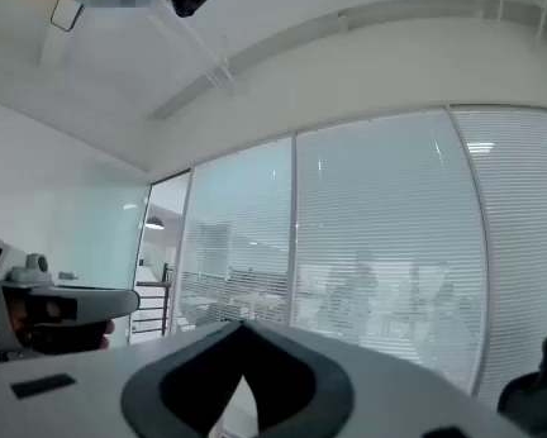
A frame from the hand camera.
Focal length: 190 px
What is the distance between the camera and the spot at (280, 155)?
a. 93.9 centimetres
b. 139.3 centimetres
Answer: b. 139.3 centimetres
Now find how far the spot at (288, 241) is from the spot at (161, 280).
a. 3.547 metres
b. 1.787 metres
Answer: b. 1.787 metres
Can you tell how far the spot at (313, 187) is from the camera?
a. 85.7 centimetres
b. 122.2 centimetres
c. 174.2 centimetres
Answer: b. 122.2 centimetres
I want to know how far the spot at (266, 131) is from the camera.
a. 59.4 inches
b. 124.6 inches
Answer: a. 59.4 inches
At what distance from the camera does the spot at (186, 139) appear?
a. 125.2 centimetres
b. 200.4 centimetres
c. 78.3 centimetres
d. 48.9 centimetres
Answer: b. 200.4 centimetres
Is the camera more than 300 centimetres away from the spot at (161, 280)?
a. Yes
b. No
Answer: b. No
